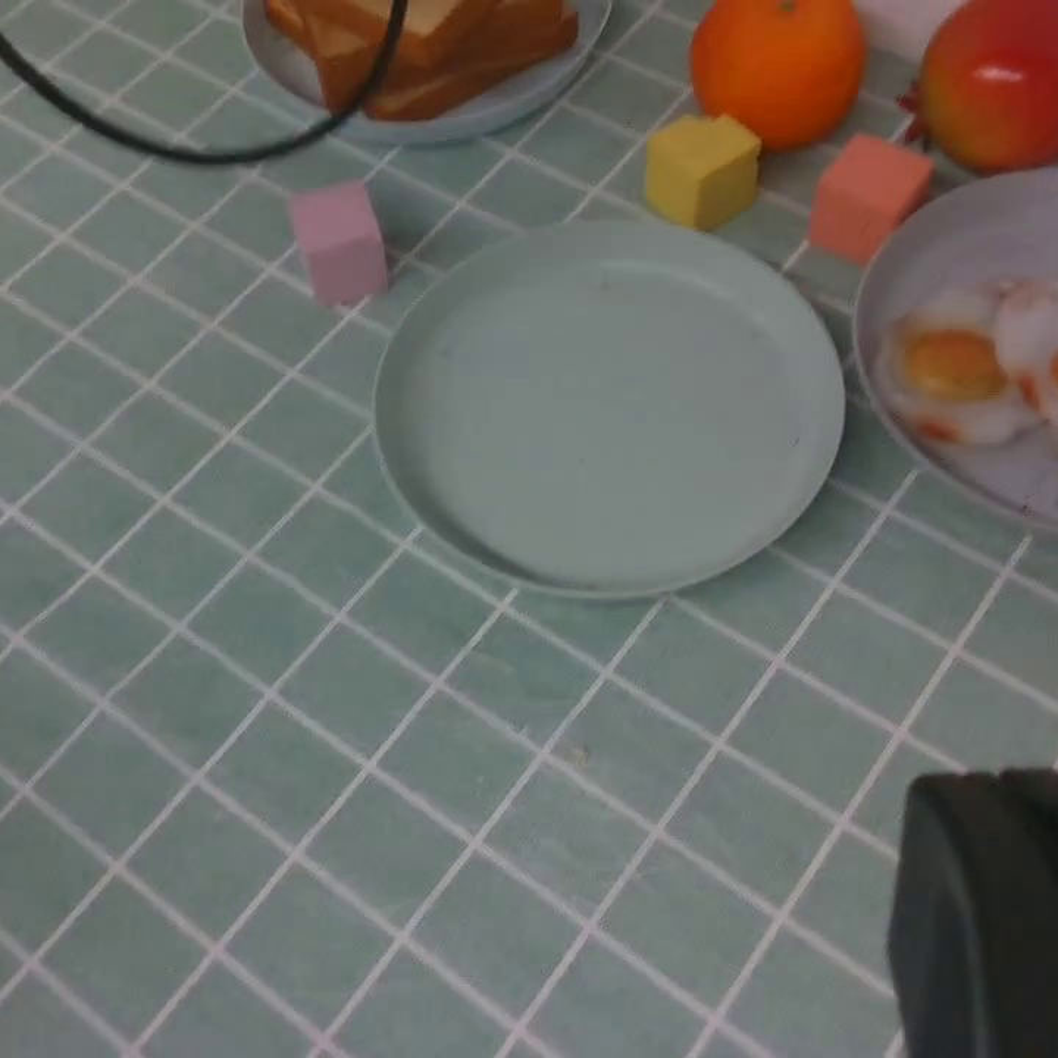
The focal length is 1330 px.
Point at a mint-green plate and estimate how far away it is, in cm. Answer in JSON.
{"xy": [614, 394], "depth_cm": 55.0}
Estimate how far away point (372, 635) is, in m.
0.505
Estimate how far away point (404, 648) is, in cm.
50.1
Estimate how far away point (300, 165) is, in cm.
64.5
